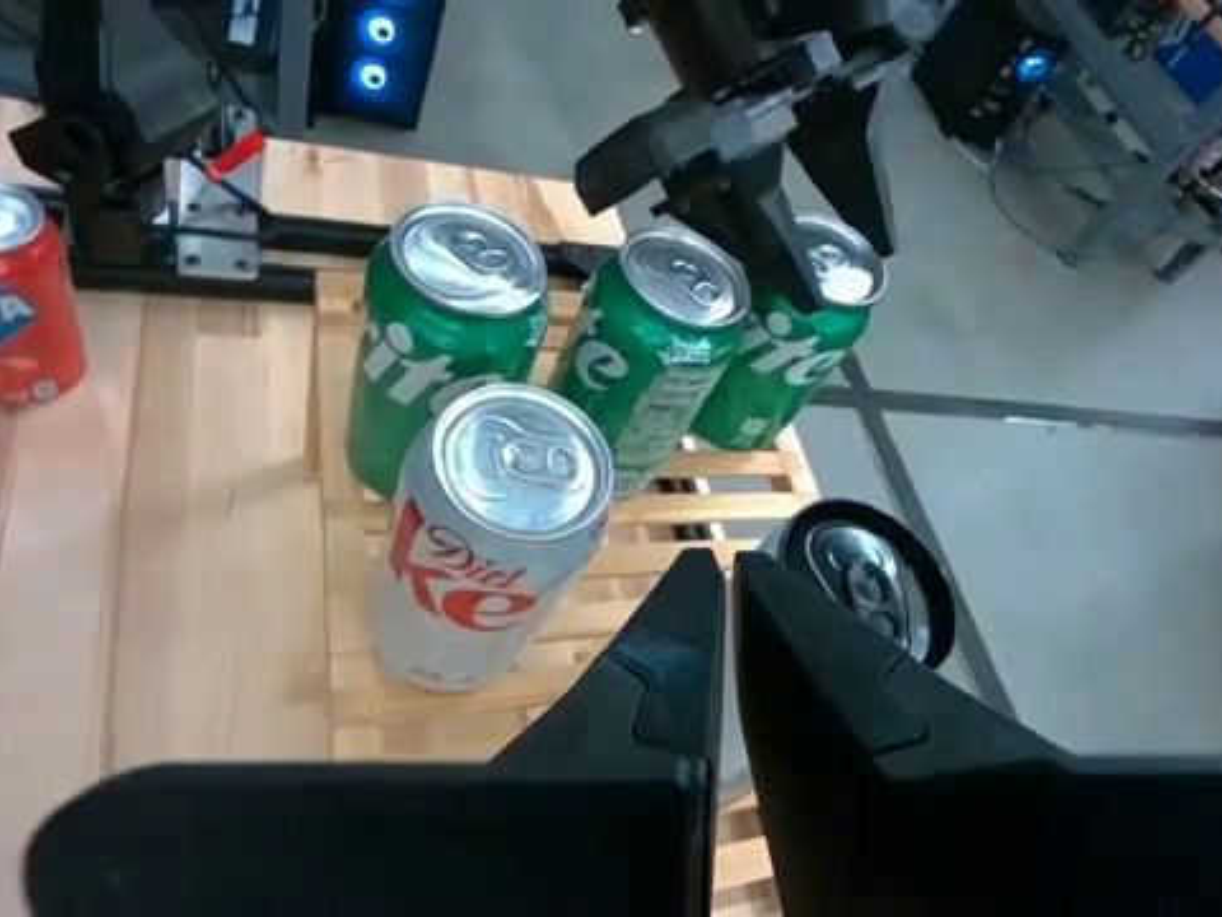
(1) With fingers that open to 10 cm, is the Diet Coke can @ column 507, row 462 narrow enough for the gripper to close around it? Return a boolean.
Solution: True
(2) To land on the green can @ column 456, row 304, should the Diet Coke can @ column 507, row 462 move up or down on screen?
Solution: Up
